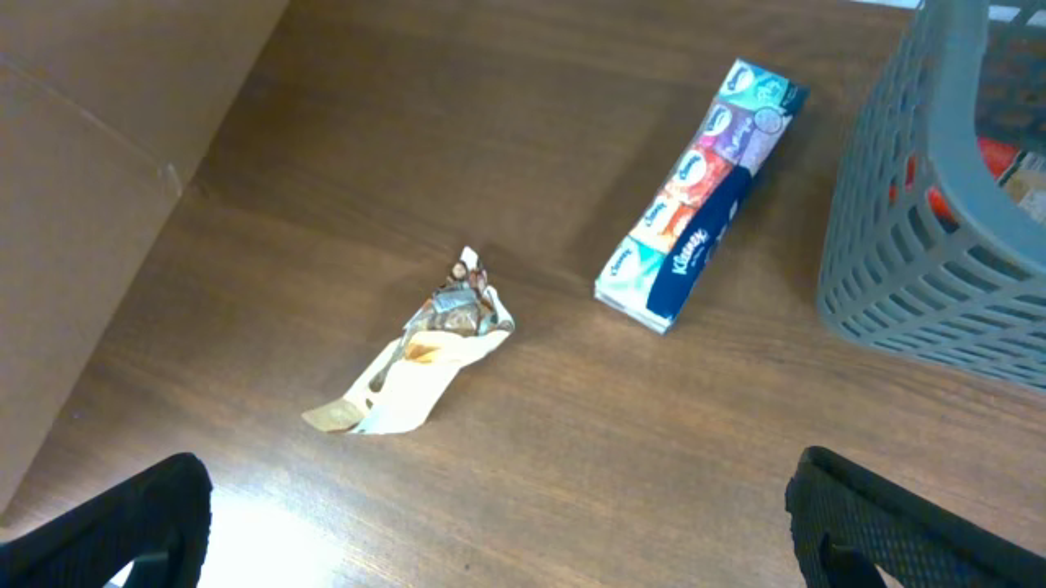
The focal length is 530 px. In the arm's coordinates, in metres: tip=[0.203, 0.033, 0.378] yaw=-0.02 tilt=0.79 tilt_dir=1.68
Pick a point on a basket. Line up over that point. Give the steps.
Basket: at (932, 283)
Spot straight below the gripper: (575, 476)
Gap right in the image ~ 0.199 m
Gap up in the image ~ 0.101 m
Image right, in the arm's axes = (cos(yaw), sin(yaw)) = (cos(-0.02), sin(-0.02)) = (1.000, -0.020)
Image up, in the arm's axes = (-sin(yaw), cos(yaw)) = (0.020, 1.000)
Move = gap right * image right + gap up * image up = 0.199 * (1.000, -0.020) + 0.101 * (0.020, 1.000) = (0.201, 0.097) m
Target = tip + move = (0.203, 0.033) + (0.201, 0.097) = (0.404, 0.130) m
Length of the move = sqrt(0.201**2 + 0.097**2) = 0.223 m
Already lined up (within 0.02 m)? 0.223 >= 0.02, so no
